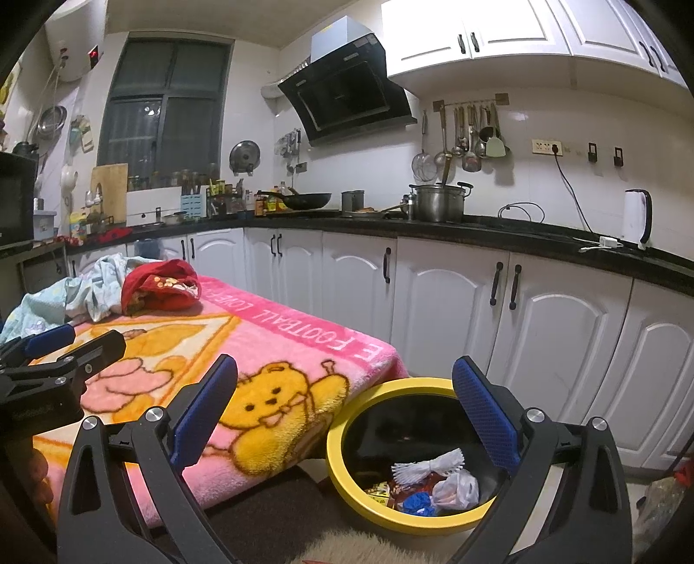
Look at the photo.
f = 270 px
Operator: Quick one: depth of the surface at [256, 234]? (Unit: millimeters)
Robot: Somewhere near 1619 mm.
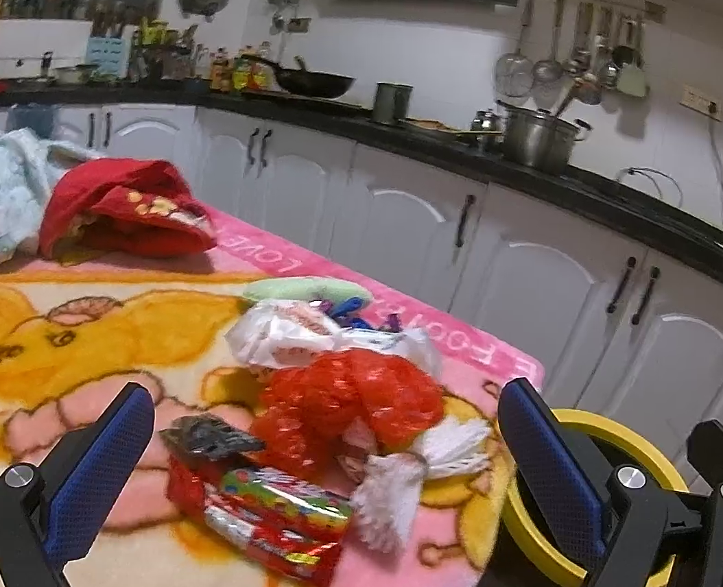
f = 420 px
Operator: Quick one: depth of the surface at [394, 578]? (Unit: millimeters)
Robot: Somewhere near 204 mm.
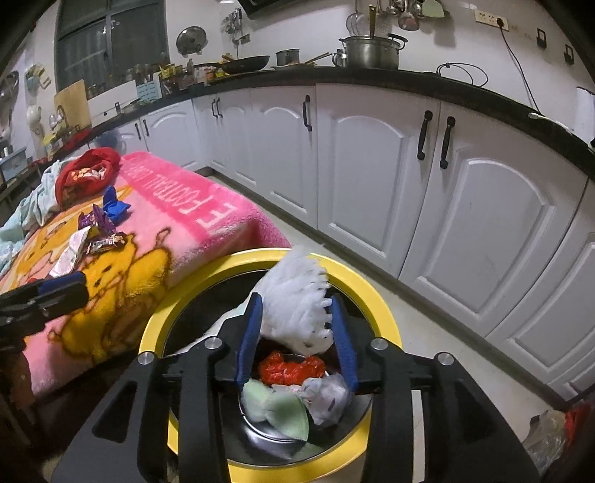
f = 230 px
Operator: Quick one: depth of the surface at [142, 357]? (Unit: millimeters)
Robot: Somewhere near 63 mm.
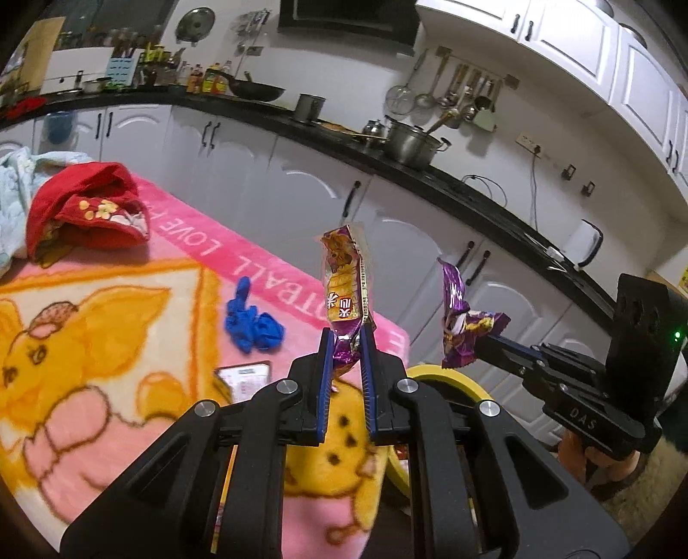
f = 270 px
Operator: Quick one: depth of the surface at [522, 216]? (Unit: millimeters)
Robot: Somewhere near 1060 mm.
